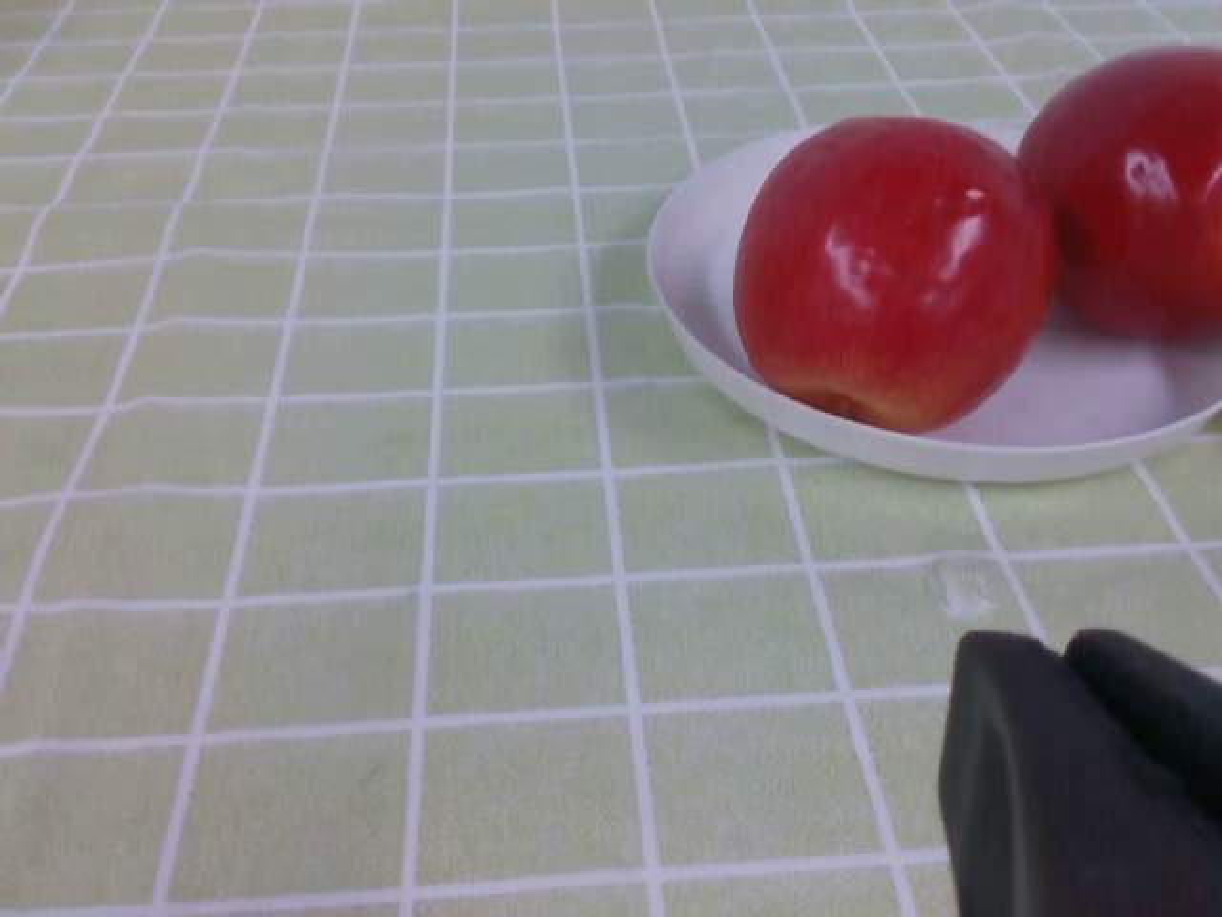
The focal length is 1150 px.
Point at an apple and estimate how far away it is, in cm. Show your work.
Location: (898, 258)
Endpoints: (744, 232), (1049, 309)
Size in pixels = √((1049 − 744)² + (309 − 232)²) = 315 px
Physical size ≈ 8.0 cm
Depth = focal length × physical size / size in pixels = 1150 × 8.0 / 315 = 29.2 cm
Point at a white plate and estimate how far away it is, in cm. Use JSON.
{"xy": [1093, 402], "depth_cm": 33.3}
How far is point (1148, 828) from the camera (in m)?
0.080
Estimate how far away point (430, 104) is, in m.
0.493
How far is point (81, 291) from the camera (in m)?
0.389
